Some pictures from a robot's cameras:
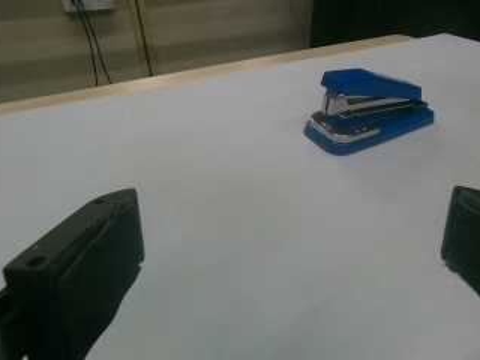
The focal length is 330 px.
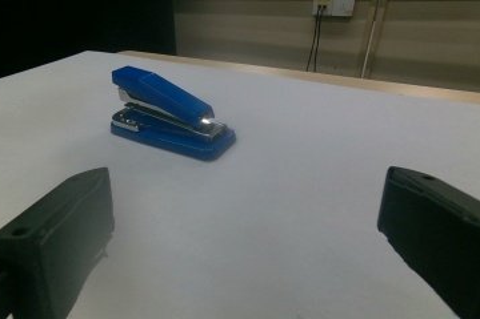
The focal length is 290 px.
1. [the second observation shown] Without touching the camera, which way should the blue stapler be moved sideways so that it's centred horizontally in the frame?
Right.
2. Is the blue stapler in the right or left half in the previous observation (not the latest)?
Right.
